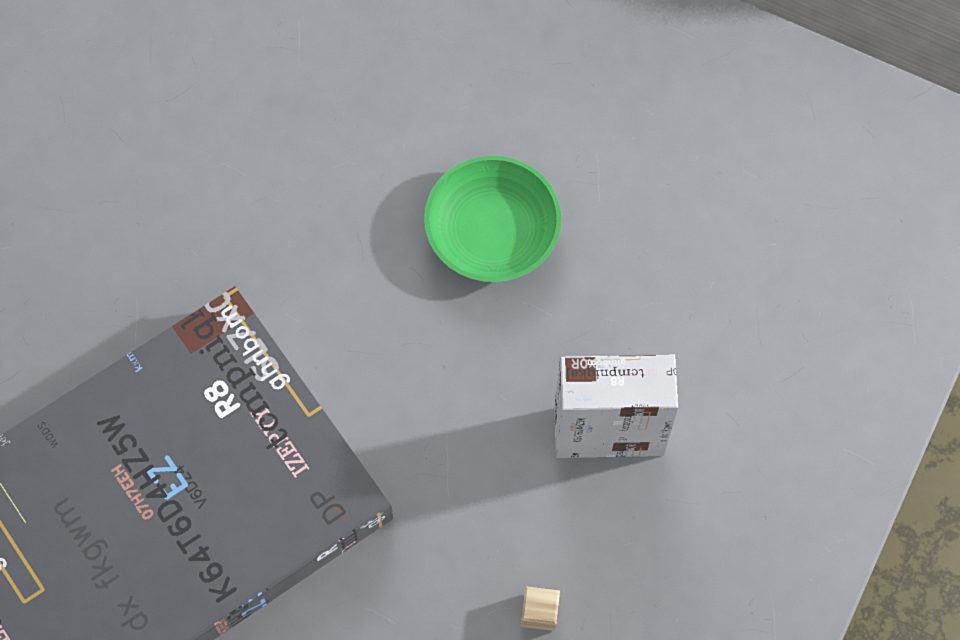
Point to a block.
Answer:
(540, 608)

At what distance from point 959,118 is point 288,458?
486 millimetres

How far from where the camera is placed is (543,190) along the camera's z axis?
1.354 m

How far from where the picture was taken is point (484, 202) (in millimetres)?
1363

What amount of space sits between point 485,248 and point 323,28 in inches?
7.46

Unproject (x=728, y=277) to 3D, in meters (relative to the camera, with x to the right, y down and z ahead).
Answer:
(0.156, -0.027, 1.350)

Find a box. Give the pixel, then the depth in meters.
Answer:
[615, 405], 1.219 meters

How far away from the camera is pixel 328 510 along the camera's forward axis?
126.6cm

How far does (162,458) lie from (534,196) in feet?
0.939

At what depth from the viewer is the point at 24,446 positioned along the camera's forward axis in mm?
1279

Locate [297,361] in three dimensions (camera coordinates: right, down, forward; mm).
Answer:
(-113, 26, 1329)

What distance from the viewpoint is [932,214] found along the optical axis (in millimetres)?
1365

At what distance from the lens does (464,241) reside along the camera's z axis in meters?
1.353

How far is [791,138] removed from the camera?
1.383 m

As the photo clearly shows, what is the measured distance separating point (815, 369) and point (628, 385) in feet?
0.531

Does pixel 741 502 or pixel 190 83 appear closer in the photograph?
pixel 741 502

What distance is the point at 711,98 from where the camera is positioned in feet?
4.571

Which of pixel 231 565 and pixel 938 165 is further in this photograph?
pixel 938 165
